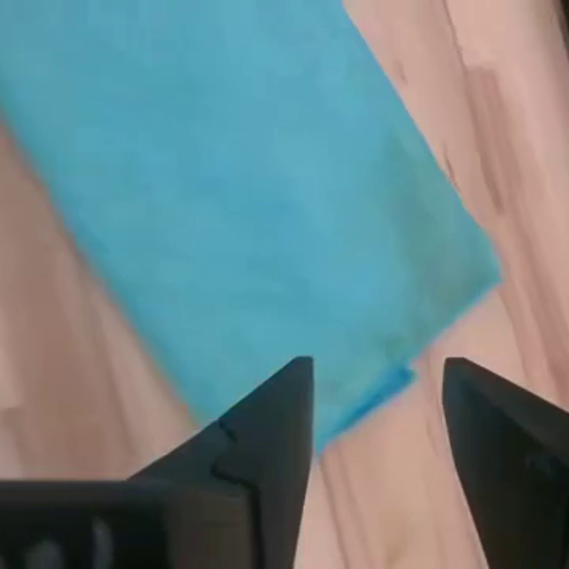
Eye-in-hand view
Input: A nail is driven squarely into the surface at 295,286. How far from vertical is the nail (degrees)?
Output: 1°
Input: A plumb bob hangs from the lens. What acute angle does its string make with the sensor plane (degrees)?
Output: 72°
